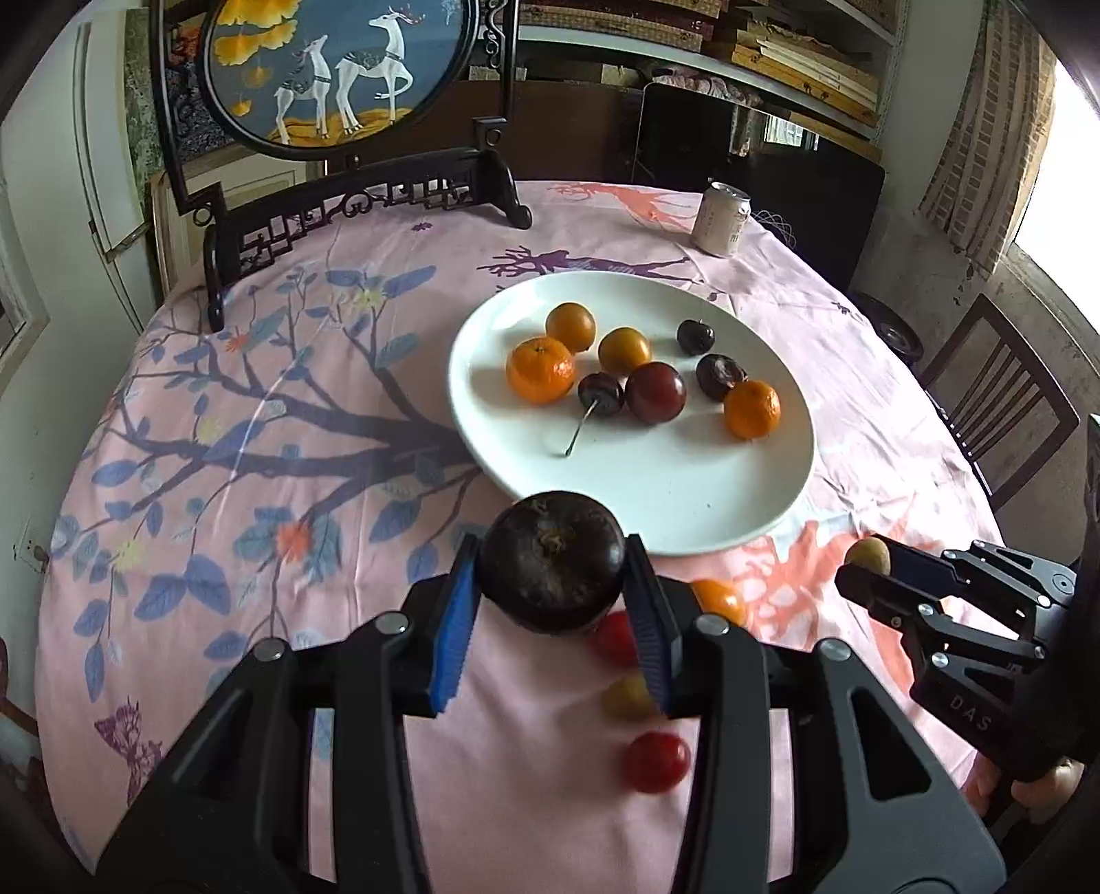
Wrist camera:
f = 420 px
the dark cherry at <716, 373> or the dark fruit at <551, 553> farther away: the dark cherry
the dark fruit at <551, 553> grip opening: 0.038 m
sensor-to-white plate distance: 0.250 m
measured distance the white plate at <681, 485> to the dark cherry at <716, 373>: 0.095 m
